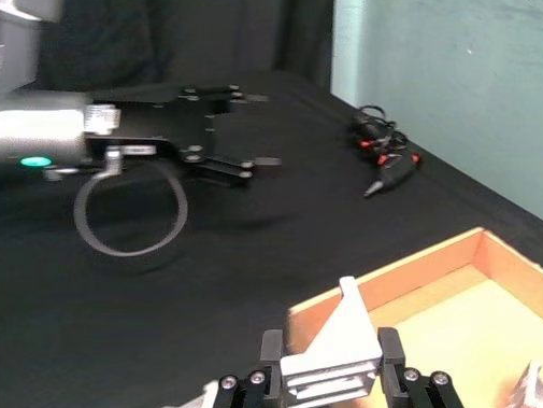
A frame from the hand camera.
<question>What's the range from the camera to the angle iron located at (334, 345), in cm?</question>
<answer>14.8 centimetres</answer>
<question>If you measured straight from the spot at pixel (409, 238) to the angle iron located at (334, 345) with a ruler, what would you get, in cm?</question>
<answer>29.5 centimetres</answer>
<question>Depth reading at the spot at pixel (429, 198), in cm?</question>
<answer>47.7 centimetres</answer>
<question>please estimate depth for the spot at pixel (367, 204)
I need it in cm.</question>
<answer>46.6 centimetres</answer>
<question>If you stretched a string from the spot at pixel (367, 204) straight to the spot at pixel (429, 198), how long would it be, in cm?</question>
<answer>7.6 centimetres</answer>
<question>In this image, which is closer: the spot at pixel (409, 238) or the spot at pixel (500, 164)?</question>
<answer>The spot at pixel (409, 238)</answer>
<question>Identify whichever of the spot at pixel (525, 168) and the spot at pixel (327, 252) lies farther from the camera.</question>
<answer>The spot at pixel (525, 168)</answer>
